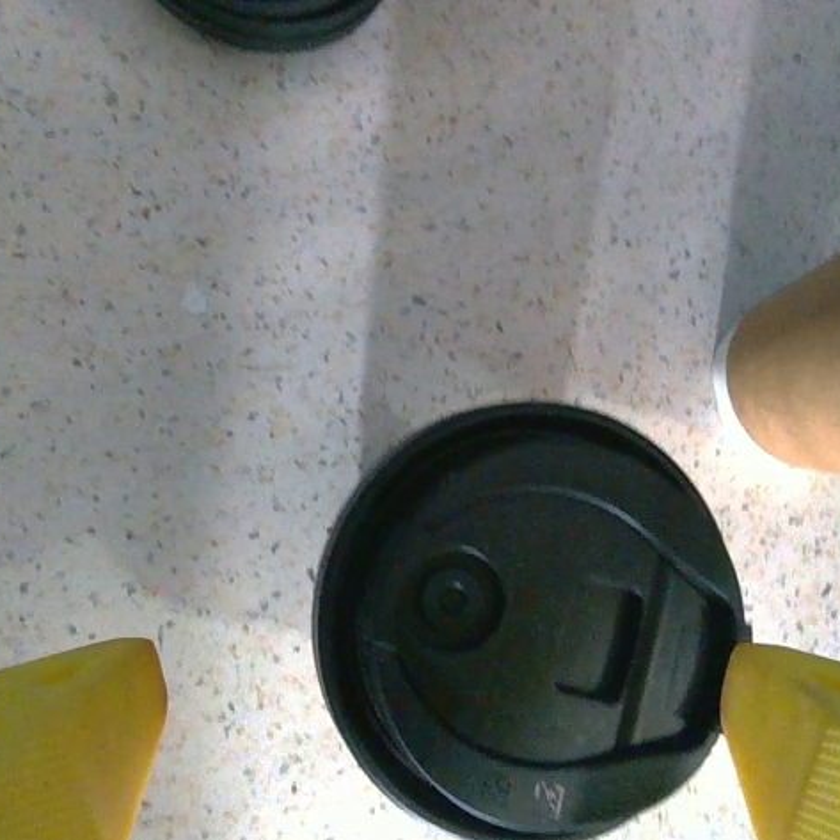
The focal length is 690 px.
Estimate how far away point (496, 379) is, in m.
0.238
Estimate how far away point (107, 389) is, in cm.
21.2
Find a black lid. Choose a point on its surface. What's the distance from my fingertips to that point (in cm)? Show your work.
Where the fingertips would meet: at (440, 679), depth ~ 9.3 cm
Black lid: at (528, 617), depth ~ 12.3 cm
Ahead = object depth - fingertip depth = 12.3 - 9.3 = 3.0 cm
Right of the fingertips ~ 1.6 cm
Down from the fingertips ~ 0.0 cm
Straight-line distance = sqrt(ahead**2 + right**2 + down**2) = sqrt(3.0**2 + 1.6**2 + 0.0**2) = 3.4 cm
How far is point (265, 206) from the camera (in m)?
0.227
